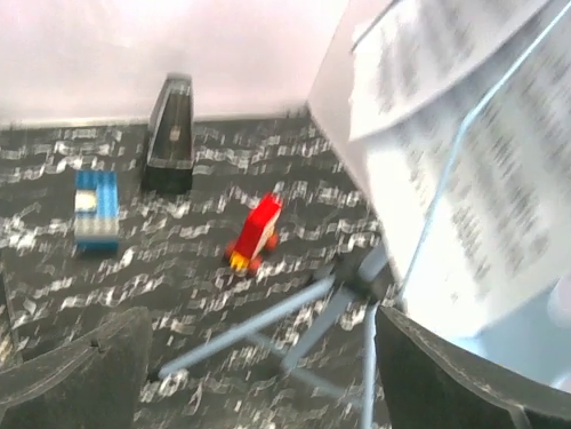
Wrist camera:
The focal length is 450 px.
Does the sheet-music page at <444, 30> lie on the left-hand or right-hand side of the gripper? right
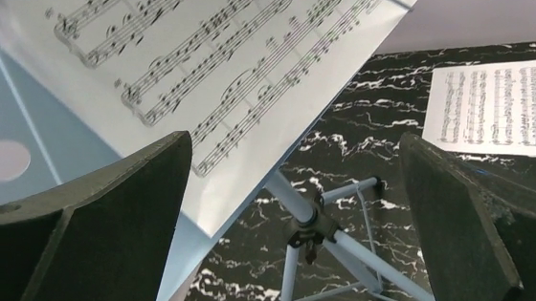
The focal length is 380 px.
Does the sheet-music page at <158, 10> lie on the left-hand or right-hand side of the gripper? left
